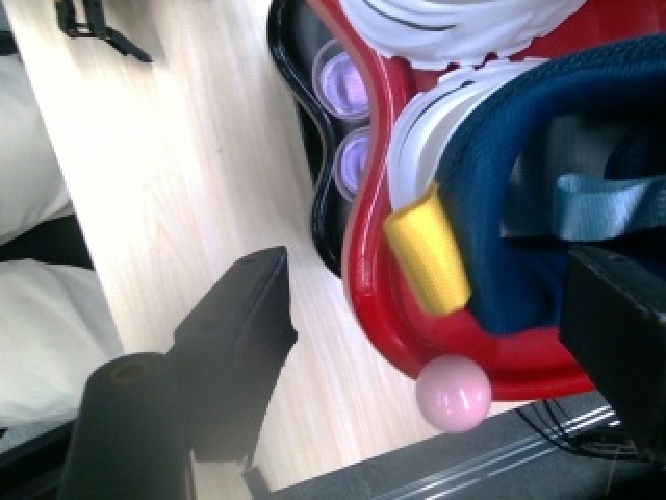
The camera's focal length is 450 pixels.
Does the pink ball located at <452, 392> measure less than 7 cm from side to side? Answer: Yes
